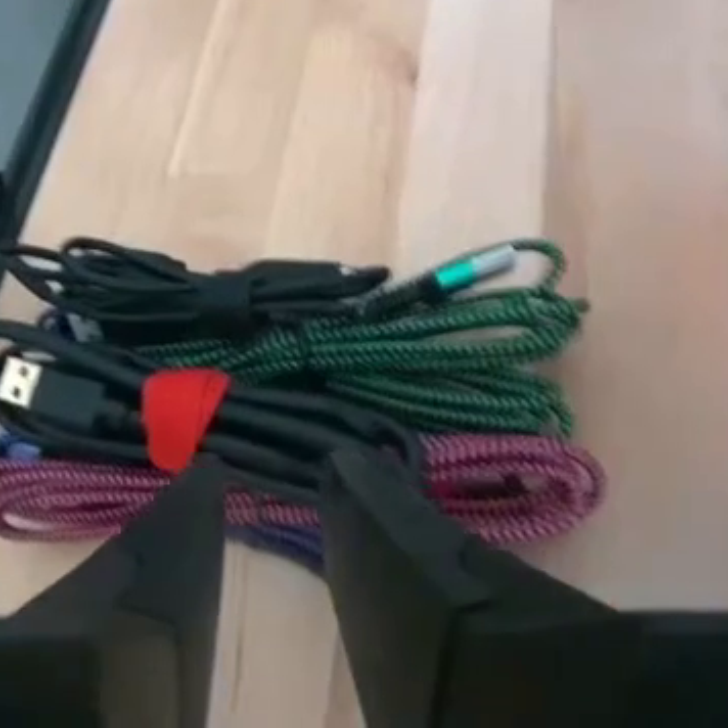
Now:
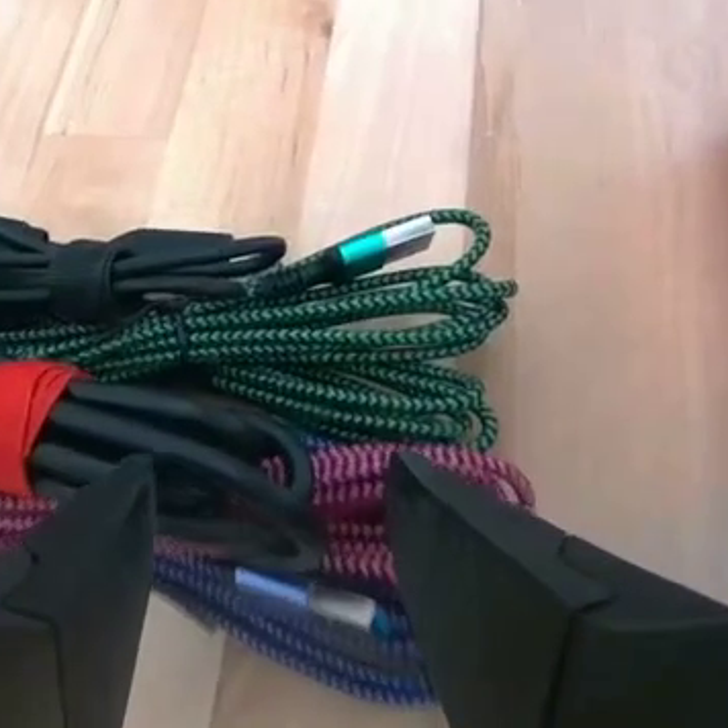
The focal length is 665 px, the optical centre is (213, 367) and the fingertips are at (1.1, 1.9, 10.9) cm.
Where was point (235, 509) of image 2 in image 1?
[366, 484]
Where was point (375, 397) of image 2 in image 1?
[467, 397]
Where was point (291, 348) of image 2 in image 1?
[396, 357]
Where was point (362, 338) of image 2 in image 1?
[457, 348]
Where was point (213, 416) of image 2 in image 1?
[343, 412]
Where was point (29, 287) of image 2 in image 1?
[179, 309]
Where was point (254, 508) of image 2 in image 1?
[381, 484]
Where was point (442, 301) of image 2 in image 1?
[524, 317]
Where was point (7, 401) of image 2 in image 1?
[182, 401]
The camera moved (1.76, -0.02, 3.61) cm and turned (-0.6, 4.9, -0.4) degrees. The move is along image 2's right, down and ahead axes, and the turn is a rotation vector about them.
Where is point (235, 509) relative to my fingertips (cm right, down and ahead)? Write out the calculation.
In image 1: (366, 484)
Lens distortion: small
Without the rotation = (366, 484) rotated by (0.6, -4.9, 0.4) degrees = (306, 476)
Parallax in x = 306 - 235 = 71 px
Pixels from centre = 306 - 213 = 93 px
Depth = (focal length · move right - pixels from centre · move ahead) / parallax = (665 · 1.76 - 93 · 3.61) / 71 = (1170.4 - 335.73) / 71 = 834.67 / 71 = 11.8 cm
Right of the camera = (x - centre x) · depth / focal length = (235 - 213) · 11.8 / 665 = 0.4 cm
Down from the camera = (y - centre y) · depth / focal length = (509 - 367) · 11.8 / 665 = 2.5 cm
From the fingertips = (right, down, depth) - fingertips = (0.4, 2.5, 11.8) - (1.1, 1.9, 10.9) = (-0.7, 0.6, 0.9) cm
Would closing now pinch that exact spot? maybe
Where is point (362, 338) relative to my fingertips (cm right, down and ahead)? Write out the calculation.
In image 1: (457, 348)
Lens distortion: small
Without the rotation = (457, 348) rotated by (0.6, -4.9, 0.4) degrees = (395, 343)
Parallax in x = 395 - 362 = 33 px
Pixels from centre = 395 - 213 = 182 px
Depth = (focal length · move right - pixels from centre · move ahead) / parallax = (665 · 1.76 - 182 · 3.61) / 33 = (1170.4 - 657.02) / 33 = 513.38 / 33 = 15.6 cm
Right of the camera = (x - centre x) · depth / focal length = (362 - 213) · 15.6 / 665 = 3.5 cm
Down from the camera = (y - centre y) · depth / focal length = (338 - 367) · 15.6 / 665 = -0.7 cm
From the fingertips = (right, down, depth) - fingertips = (3.5, -0.7, 15.6) - (1.1, 1.9, 10.9) = (2.4, -2.6, 4.7) cm
Would closing now pinch that exact spot? no
